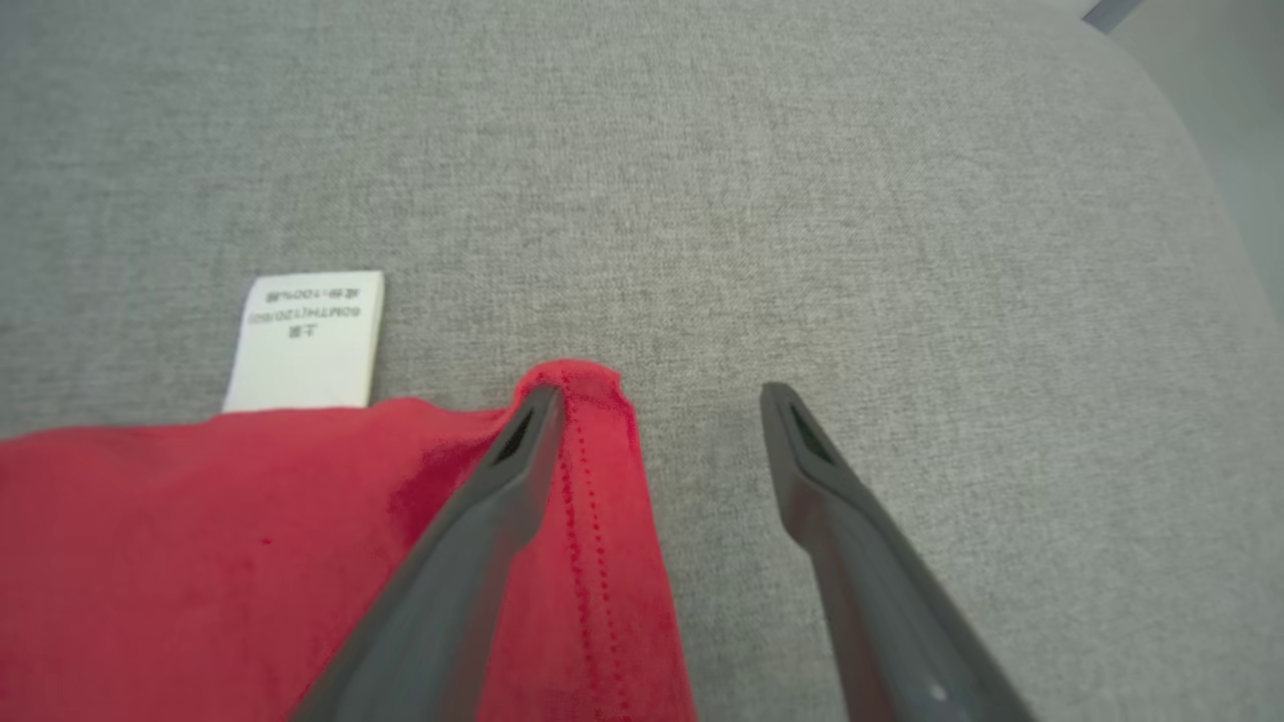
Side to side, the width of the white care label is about 1.1 inches.
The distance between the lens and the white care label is 3.9 inches.
